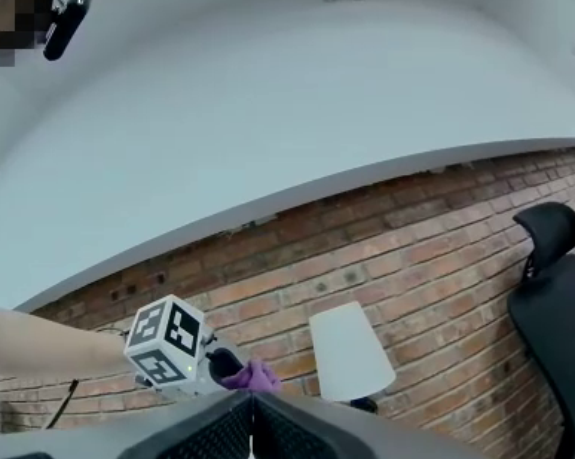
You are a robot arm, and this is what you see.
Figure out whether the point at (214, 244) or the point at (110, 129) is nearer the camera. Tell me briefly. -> The point at (214, 244).
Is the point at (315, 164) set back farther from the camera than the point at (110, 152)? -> no
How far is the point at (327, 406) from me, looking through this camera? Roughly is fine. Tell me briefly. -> Depth: 8 cm.
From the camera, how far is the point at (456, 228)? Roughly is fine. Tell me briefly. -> The camera is 65 cm from the point at (456, 228).
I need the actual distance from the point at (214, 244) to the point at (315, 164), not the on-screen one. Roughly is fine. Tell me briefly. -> approx 36 cm
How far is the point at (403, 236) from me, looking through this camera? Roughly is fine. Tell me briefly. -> It's 64 cm away.
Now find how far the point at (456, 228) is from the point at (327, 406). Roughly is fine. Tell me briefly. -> My estimate is 77 cm.
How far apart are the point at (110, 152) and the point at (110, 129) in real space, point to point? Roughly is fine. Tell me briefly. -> Estimated: 16 cm.
